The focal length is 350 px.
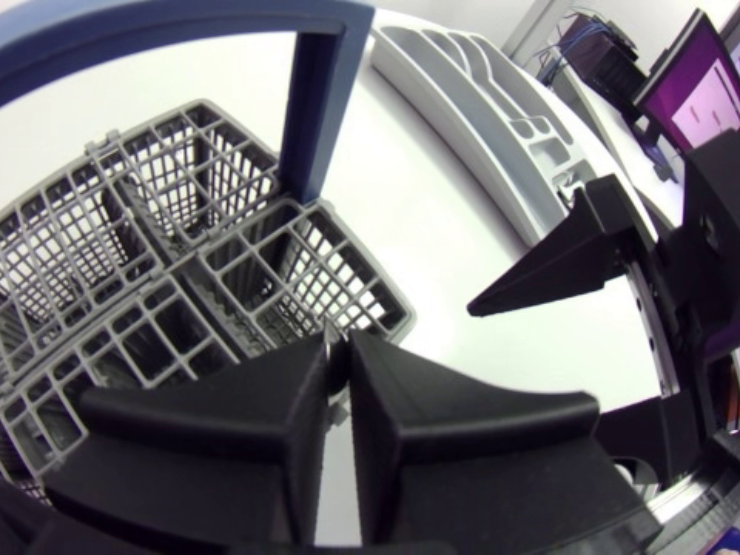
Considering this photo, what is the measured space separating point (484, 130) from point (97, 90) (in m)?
0.468

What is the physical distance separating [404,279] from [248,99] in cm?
24.1

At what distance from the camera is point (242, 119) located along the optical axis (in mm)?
298

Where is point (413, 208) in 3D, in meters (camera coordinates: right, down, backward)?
(0.042, -0.065, -0.327)

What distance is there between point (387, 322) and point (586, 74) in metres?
1.270

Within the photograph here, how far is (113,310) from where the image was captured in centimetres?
9.2

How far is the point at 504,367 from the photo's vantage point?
11.50 inches

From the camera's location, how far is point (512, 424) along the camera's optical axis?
39mm

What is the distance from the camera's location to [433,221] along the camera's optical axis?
329 mm

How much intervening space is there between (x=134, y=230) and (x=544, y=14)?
86.9 centimetres

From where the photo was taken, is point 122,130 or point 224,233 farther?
point 122,130

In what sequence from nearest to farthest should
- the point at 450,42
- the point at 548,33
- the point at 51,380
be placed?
the point at 51,380 → the point at 450,42 → the point at 548,33

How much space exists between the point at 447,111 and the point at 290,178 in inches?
11.33

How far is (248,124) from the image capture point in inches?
11.74

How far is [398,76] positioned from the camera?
385 millimetres

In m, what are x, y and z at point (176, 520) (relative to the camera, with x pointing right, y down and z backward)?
(-0.021, 0.028, -0.028)

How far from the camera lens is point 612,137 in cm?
75.3

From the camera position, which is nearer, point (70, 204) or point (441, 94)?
point (70, 204)

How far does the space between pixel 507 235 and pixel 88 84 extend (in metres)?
0.502

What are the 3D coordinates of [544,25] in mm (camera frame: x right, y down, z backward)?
(417, -557, -568)

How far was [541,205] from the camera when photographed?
0.391 metres

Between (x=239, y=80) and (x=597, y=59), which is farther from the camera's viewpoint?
(x=597, y=59)

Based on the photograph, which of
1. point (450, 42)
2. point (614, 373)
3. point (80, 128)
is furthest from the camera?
point (450, 42)
